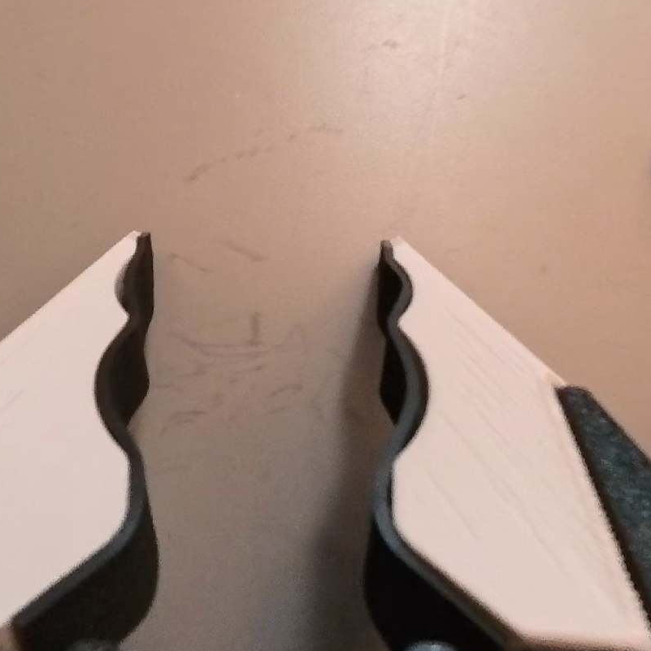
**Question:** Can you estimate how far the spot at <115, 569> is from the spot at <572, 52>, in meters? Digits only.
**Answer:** 0.168

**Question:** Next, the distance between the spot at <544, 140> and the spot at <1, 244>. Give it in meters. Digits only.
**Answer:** 0.138

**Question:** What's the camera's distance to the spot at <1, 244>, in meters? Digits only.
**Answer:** 0.154

